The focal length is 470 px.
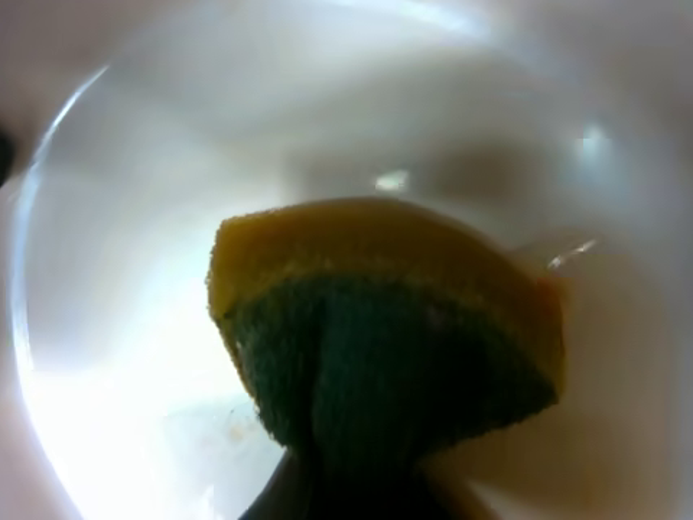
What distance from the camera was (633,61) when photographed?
0.07 metres

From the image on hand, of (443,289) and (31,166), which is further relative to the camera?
(31,166)

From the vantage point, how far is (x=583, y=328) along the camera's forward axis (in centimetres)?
8.2

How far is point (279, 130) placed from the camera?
89 millimetres

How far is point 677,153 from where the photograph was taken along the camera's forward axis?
0.231 feet

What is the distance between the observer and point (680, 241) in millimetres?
74

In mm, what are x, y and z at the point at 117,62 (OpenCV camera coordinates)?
(-45, -39, 92)

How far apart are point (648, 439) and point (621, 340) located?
19 millimetres

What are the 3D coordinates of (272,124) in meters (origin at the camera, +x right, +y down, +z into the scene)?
(-0.014, -0.026, 0.089)

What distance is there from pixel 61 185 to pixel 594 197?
11.0 cm

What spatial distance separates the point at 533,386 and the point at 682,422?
2.5 centimetres

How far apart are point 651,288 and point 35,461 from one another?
140mm

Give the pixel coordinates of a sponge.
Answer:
(381, 332)

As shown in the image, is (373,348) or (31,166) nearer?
(373,348)

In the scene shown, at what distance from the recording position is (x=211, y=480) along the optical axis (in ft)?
0.36

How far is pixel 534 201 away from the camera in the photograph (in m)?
0.08

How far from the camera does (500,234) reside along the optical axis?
83 mm
